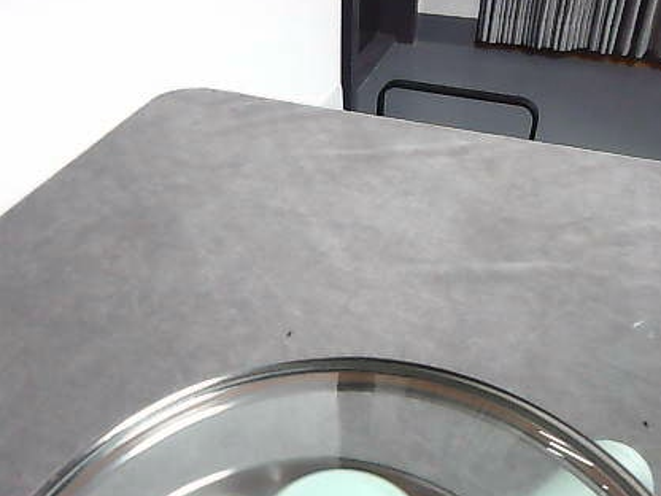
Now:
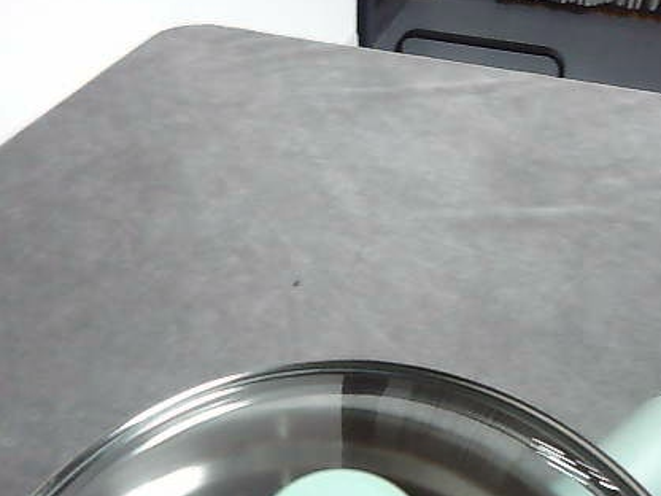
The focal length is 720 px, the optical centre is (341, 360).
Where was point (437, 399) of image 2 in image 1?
moved
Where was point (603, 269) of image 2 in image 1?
[564, 320]
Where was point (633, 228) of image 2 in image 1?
[592, 281]
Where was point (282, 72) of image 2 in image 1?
[273, 134]
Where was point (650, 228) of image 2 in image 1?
[607, 281]
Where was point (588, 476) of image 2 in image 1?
moved
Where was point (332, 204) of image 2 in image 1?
[321, 260]
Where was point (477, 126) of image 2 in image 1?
[452, 186]
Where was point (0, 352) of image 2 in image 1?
[23, 399]
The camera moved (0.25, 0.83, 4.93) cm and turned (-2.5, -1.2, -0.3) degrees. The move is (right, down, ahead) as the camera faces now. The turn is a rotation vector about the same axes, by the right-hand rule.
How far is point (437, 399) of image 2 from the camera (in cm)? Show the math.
Same point in image 1: it moved, so can't triangulate
Depth by eye: about 18.4 cm
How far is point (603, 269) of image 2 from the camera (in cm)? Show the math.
Same point in image 1: (564, 320)
Lens distortion: small
Without the rotation = (564, 320) rotated by (2.5, 1.2, 0.3) degrees = (582, 289)
Shift in x = 582 - 603 = -21 px
Pixels from centre = 582 - 341 = 241 px
Depth = (focal length * move right - pixels from centre * move ahead) / shift = (720 * 0.25 - 241 * 4.93) / (-21) = (180 - 1188.13) / (-21) = -1008.13 / (-21) = 48.0 cm
